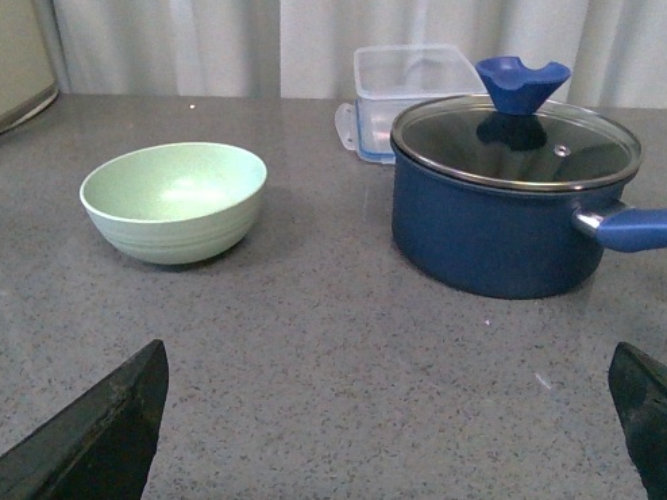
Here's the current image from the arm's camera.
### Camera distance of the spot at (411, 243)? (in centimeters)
38.2 cm

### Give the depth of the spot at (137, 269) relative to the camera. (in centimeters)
39.0 cm

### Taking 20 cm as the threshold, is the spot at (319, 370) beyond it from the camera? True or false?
True

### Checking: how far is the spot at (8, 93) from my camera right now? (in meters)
0.629 m

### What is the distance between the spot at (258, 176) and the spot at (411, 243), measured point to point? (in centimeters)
12.5 cm

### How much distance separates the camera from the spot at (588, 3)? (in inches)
25.7 in

